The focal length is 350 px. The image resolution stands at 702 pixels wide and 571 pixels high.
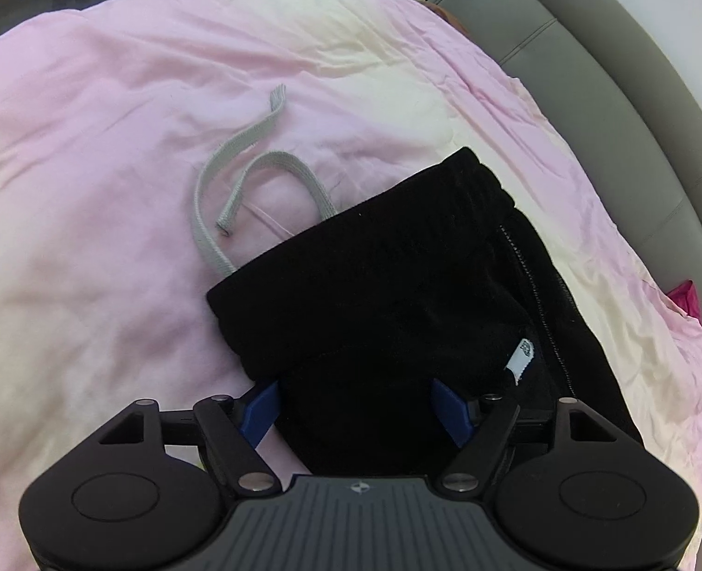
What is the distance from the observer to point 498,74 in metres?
0.541

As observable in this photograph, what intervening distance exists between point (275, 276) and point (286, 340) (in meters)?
0.029

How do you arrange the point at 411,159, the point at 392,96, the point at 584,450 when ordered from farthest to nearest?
the point at 392,96 > the point at 411,159 > the point at 584,450

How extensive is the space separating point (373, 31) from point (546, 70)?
2.089ft

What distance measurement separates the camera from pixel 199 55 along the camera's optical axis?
190 mm

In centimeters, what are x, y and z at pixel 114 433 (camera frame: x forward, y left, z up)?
(7.0, 6.4, -3.9)

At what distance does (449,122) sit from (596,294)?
0.992ft

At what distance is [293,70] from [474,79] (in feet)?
1.203

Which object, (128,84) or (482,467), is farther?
(128,84)

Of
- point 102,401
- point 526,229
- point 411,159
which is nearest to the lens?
point 102,401

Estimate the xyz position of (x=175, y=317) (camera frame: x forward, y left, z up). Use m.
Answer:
(0.134, 0.076, -0.013)

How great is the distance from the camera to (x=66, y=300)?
0.107 meters

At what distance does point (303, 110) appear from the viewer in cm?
23.4

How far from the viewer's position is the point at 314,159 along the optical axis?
0.217 meters

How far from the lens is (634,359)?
36.1cm

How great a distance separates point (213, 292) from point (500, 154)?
42.1 centimetres

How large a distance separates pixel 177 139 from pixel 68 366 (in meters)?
0.129

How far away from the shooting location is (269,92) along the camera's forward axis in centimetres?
22.2

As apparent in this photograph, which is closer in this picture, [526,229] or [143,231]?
[143,231]

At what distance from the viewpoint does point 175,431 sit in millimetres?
83

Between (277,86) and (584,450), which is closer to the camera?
(584,450)

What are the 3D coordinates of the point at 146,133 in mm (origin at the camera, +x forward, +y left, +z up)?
(152, 113, 85)

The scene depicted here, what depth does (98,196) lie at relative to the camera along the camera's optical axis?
0.129 metres
